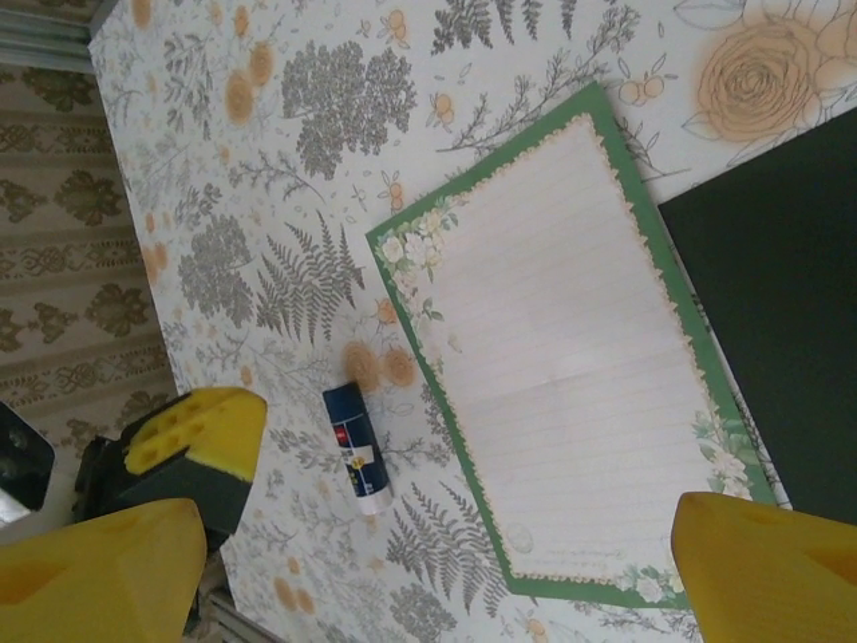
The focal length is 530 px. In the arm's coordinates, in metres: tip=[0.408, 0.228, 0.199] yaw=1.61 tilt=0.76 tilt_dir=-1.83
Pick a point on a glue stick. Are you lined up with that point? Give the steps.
Glue stick: pixel (346, 409)
Spot straight below the gripper: (714, 327)
Error right in the image ≈ -0.232 m
Error up in the image ≈ -0.094 m
Image right, in the arm's axes = (cos(yaw), sin(yaw)) = (cos(1.61), sin(1.61)) = (-0.039, 0.999)
Image up, in the arm's axes = (-sin(yaw), cos(yaw)) = (-0.999, -0.039)
Move = error right × image right + error up × image up = -0.232 × (-0.039, 0.999) + (-0.094) × (-0.999, -0.039) = (0.103, -0.228) m
New position = tip + move = (0.408, 0.228) + (0.103, -0.228) = (0.511, 0.000) m
Distance to move = √(0.103² + (-0.228)²) = 0.250 m
Lined up (within 0.02 m)? 0.250 ≥ 0.02, so no
